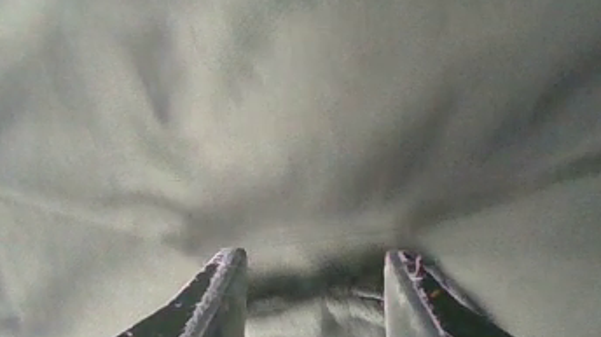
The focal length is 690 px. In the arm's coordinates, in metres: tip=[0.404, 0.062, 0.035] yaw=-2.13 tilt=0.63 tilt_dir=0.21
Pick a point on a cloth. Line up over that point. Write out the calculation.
Cloth: at (110, 14)
Going straight down, the gripper lands at: (357, 217)
Gap right in the picture ≈ -0.068 m
Gap up in the picture ≈ 0.045 m
Picture right, in the arm's axes = (cos(yaw), sin(yaw)) = (cos(-2.13), sin(-2.13)) = (-0.531, -0.848)
Picture up, in the arm's axes = (-sin(yaw), cos(yaw)) = (0.848, -0.531)
Move = gap right * picture right + gap up * picture up = -0.068 * (-0.531, -0.848) + 0.045 * (0.848, -0.531) = (0.074, 0.034) m
Target = tip + move = (0.404, 0.062) + (0.074, 0.034) = (0.478, 0.096) m
Distance to move = sqrt(0.074^2 + 0.034^2) = 0.081 m
Lined up to begin with (within 0.02 m)? 0.081 >= 0.02, so no
